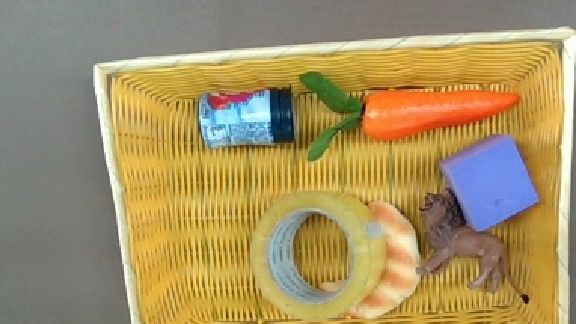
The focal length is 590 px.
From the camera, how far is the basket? Approx. 22 in.
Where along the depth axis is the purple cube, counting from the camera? Approx. 19 in.
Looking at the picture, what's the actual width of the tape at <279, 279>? Approx. 5 in.
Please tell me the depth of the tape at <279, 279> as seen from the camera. Approx. 20 in.
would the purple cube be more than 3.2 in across No.
